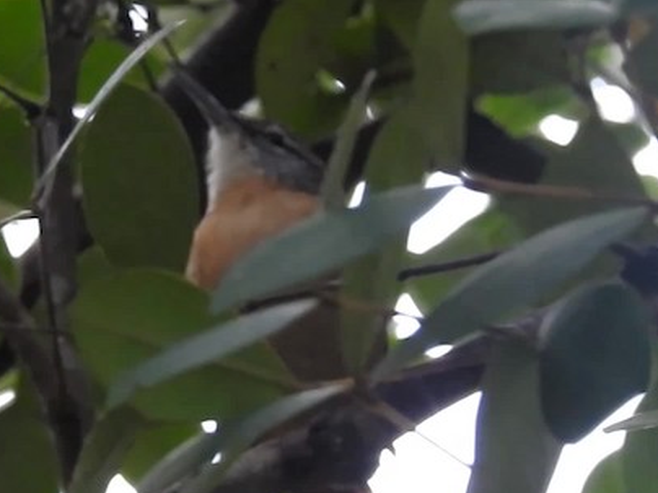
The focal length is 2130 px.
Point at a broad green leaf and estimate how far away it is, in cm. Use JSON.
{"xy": [517, 280], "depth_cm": 54.5}
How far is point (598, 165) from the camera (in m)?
0.63
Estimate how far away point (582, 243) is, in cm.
54.2
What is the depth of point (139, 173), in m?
0.68
